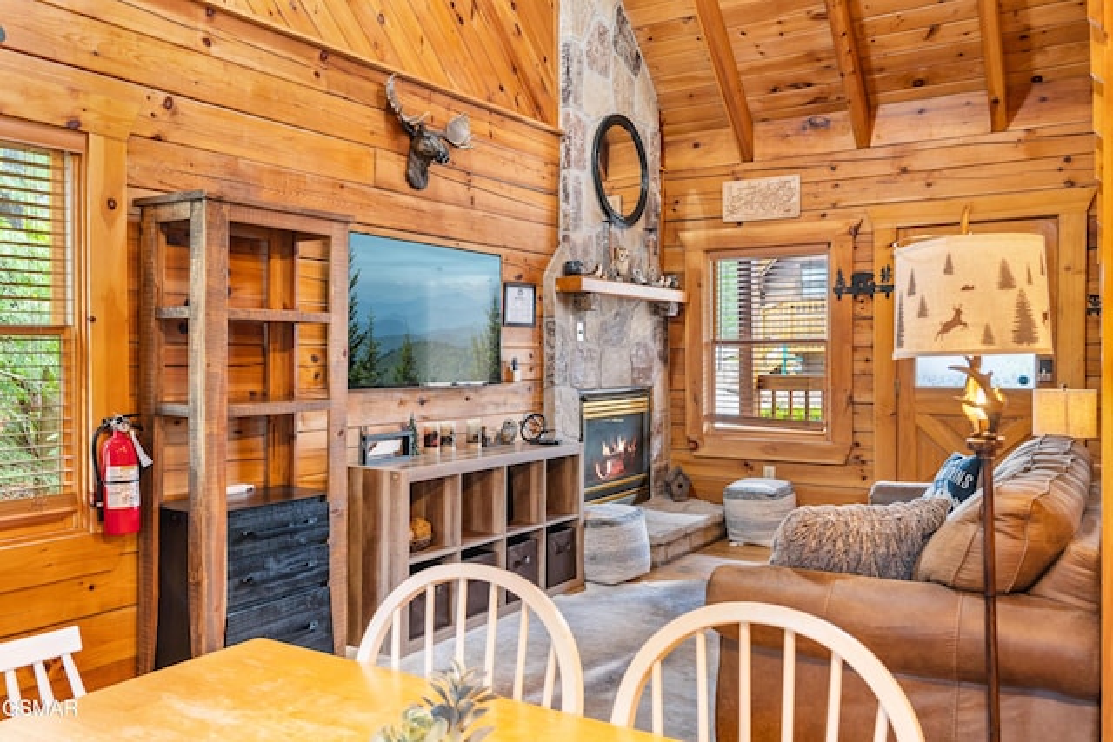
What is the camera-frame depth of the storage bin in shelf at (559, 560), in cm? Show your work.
Opposite edges: (561, 524), (561, 584)
Actual span parallel to the image plane: about 31.8 cm
Span in the image = 584 - 524 = 60 px
Focal length: about 900 px
Depth = focal length * actual span / span in the image = 900 * 31.8 / 60 = 477.0 cm
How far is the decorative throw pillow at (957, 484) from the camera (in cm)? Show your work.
Opposite edges: (978, 457), (951, 506)
Actual span parallel to the image plane: about 23.4 cm
Span in the image = sqrt((978 - 951)^2 + (506 - 457)^2) = 56 px
Depth = focal length * actual span / span in the image = 900 * 23.4 / 56 = 376.1 cm
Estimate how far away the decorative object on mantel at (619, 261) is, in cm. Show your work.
Opposite edges: (621, 246), (620, 279)
Actual span parallel to the image plane: about 21.9 cm
Span in the image = sqrt((621 - 620)^2 + (279 - 246)^2) = 33 px
Depth = focal length * actual span / span in the image = 900 * 21.9 / 33 = 597.3 cm
